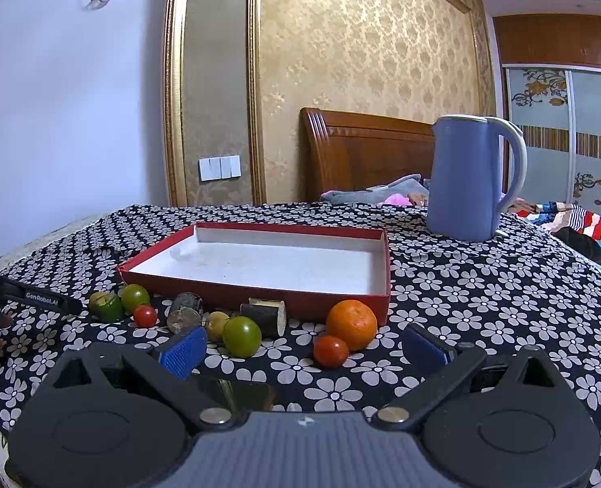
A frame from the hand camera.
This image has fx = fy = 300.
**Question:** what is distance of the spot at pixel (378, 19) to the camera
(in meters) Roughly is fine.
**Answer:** Approximately 1.44 m.

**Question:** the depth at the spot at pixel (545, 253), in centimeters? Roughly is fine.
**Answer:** About 39 cm.

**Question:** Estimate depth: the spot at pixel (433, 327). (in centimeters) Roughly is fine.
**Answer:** Close to 26 cm.

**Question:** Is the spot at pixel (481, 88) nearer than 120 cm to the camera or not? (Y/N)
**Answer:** N

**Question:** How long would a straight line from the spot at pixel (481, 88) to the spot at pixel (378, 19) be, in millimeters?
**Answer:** About 1351 mm.

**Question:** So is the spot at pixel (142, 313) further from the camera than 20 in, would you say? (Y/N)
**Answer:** N

